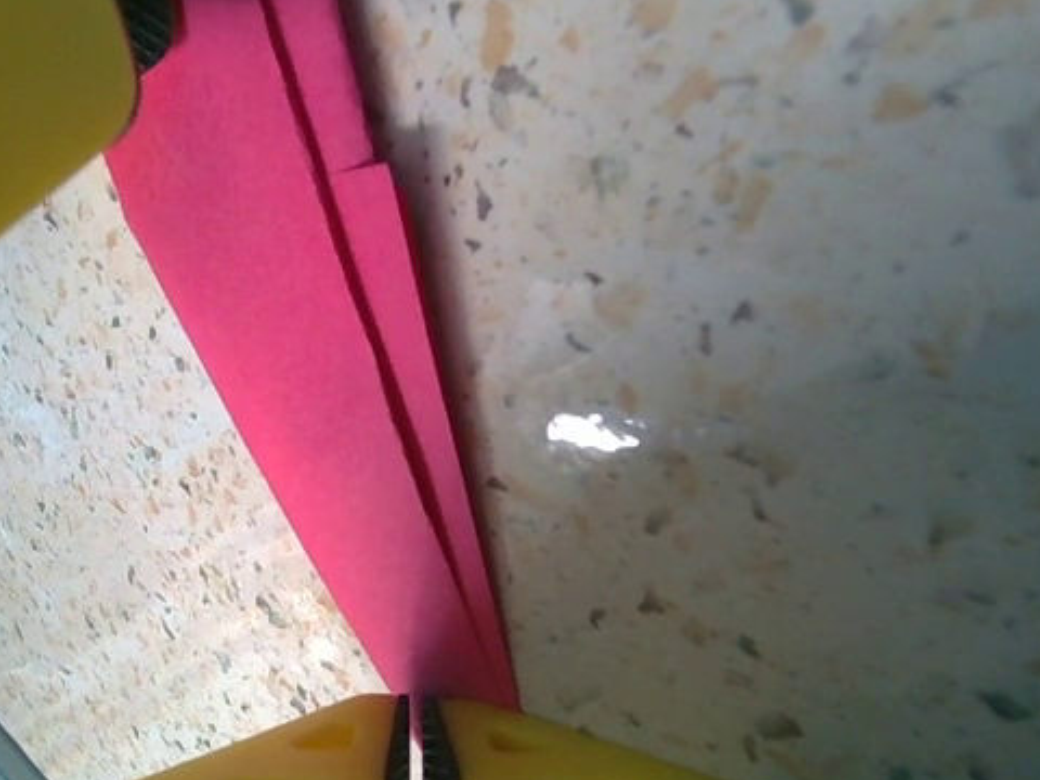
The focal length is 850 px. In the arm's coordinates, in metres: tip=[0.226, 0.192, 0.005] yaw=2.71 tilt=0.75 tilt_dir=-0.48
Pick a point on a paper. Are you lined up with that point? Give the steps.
Paper: at (300, 306)
Going straight down, the gripper lands at: (425, 733)
Error right in the picture ≈ -0.013 m
Error up in the picture ≈ 0.047 m
Picture right, in the arm's axes = (cos(yaw), sin(yaw)) = (cos(2.71), sin(2.71)) = (-0.908, 0.418)
Picture up, in the arm's axes = (-sin(yaw), cos(yaw)) = (-0.418, -0.908)
Move = error right × picture right + error up × picture up = -0.013 × (-0.908, 0.418) + 0.047 × (-0.418, -0.908) = (-0.008, -0.048) m
Target = tip + move = (0.226, 0.192) + (-0.008, -0.048) = (0.218, 0.144) m
Length of the move = √((-0.008)² + (-0.048)²) = 0.049 m
Lined up (within 0.02 m)? 0.049 ≥ 0.02, so no
